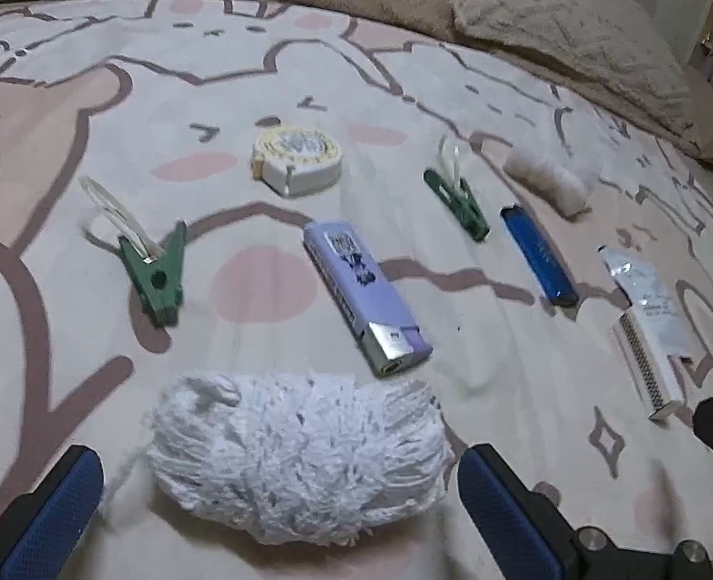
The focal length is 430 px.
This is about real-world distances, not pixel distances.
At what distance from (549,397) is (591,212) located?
23.6 cm

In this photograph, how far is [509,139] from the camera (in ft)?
1.236

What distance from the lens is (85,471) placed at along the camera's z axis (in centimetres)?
8.4

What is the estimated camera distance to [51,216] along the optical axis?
0.171m

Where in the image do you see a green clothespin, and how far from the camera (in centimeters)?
[154,275], 15.5 centimeters

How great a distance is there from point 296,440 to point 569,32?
88.1cm

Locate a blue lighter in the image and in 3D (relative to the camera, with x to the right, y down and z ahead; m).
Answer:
[537, 255], at (0.112, -0.023, 0.245)

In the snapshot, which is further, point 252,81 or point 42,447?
point 252,81

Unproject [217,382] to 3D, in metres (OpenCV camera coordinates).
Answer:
(-0.034, 0.023, 0.099)

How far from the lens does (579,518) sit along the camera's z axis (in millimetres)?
138

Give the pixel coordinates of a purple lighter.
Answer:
[365, 296]

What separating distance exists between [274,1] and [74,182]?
53.3 centimetres

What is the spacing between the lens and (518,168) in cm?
31.5

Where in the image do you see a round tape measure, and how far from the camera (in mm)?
[299, 158], 223 mm

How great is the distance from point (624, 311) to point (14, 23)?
733mm

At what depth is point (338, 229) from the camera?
0.194 meters

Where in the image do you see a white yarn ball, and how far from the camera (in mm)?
[296, 469], 91 mm

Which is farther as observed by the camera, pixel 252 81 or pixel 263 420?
pixel 252 81

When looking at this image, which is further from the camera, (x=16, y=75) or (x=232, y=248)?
(x=16, y=75)

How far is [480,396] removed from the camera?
16.3 cm

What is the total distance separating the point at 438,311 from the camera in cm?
18.8

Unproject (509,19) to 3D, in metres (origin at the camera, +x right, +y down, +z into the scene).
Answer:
(0.297, -0.481, 0.615)
